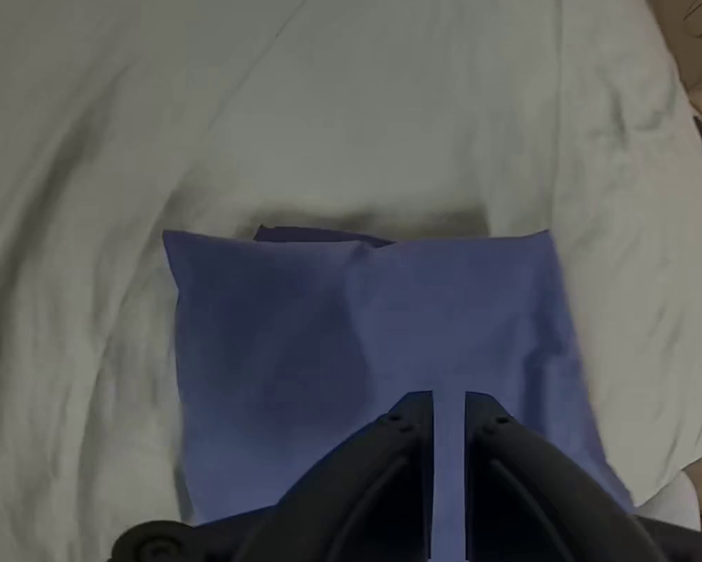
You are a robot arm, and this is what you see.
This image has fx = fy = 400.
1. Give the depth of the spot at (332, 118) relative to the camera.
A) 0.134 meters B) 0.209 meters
B
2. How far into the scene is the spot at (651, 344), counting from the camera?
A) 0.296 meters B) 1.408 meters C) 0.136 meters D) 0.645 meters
A
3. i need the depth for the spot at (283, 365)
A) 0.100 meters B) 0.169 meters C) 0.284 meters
B
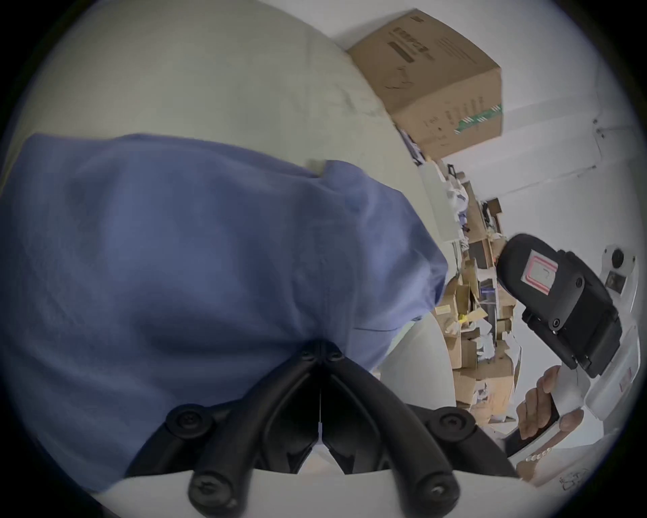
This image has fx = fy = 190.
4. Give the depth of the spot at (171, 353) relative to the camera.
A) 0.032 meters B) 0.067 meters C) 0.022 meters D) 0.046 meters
B
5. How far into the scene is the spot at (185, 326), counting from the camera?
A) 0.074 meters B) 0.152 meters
A
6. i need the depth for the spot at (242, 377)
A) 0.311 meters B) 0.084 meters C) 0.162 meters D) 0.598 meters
B
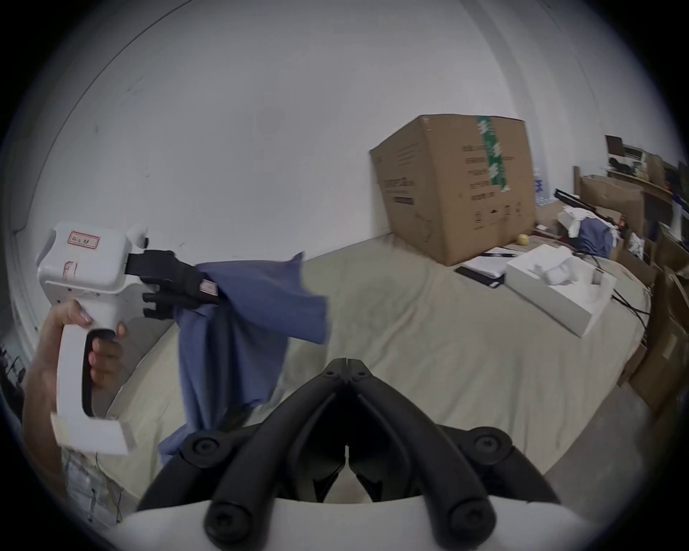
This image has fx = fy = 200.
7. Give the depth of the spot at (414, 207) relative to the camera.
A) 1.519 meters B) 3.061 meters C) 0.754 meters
C
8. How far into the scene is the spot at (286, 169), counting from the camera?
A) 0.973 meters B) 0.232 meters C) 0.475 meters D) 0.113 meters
A
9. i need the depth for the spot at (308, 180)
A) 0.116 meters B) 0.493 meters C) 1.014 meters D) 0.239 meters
C
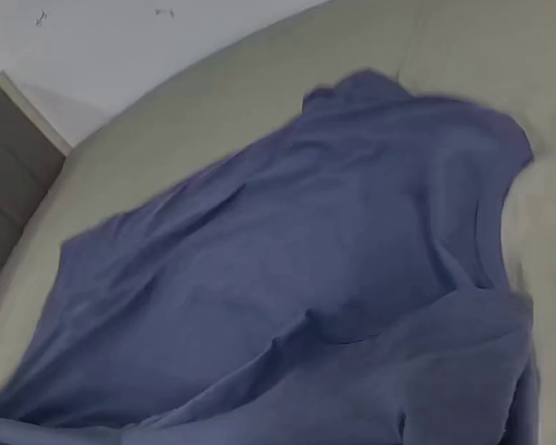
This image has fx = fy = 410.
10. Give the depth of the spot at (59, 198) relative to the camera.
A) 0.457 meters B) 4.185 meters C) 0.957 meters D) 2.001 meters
C
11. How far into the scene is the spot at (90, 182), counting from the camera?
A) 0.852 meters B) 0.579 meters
A
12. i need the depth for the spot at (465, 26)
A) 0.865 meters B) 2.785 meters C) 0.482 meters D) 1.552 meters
C
